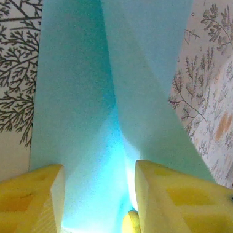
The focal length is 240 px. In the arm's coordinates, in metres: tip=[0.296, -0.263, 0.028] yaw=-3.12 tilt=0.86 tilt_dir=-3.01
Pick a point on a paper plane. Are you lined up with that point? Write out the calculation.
Paper plane: pixel (99, 61)
Going straight down, the gripper lands at: (77, 160)
Offset right in the picture ≈ 0.014 m
Offset up in the picture ≈ 0.041 m
Picture right, in the arm's axes = (cos(yaw), sin(yaw)) = (cos(-3.12), sin(-3.12)) = (-1.000, -0.022)
Picture up, in the arm's axes = (-sin(yaw), cos(yaw)) = (0.022, -1.000)
Move = offset right × picture right + offset up × picture up = 0.014 × (-1.000, -0.022) + 0.041 × (0.022, -1.000) = (-0.013, -0.041) m
New position = tip + move = (0.296, -0.263) + (-0.013, -0.041) = (0.283, -0.304) m
Distance to move = √((-0.013)² + (-0.041)²) = 0.043 m
Lined up (within 0.02 m)? 0.043 ≥ 0.02, so no
